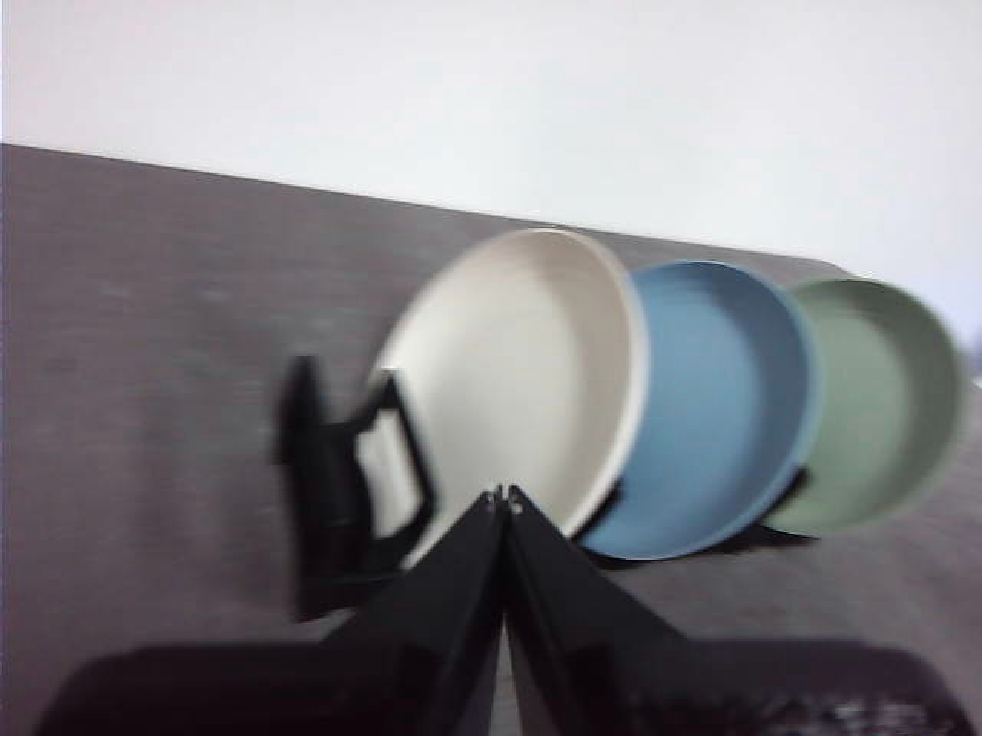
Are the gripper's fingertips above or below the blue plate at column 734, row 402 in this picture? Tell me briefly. The gripper's fingertips appear below the blue plate at column 734, row 402 in the picture.
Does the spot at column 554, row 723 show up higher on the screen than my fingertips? No.
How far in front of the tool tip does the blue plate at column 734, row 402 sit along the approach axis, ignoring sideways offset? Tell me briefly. 28.8cm.
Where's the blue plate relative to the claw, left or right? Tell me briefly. Right, no doubt.
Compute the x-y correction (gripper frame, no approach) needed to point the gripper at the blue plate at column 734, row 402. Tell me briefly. It's 14.5cm to the right and 10.1cm down.
